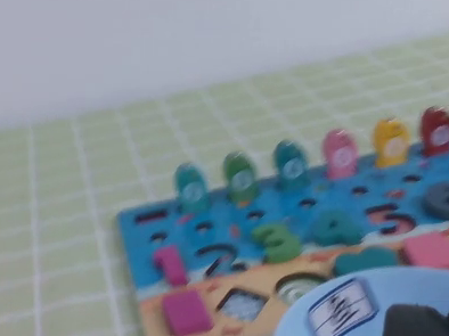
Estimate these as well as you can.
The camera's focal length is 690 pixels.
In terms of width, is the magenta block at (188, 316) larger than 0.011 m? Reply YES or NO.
YES
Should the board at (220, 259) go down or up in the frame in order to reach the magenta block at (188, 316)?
down
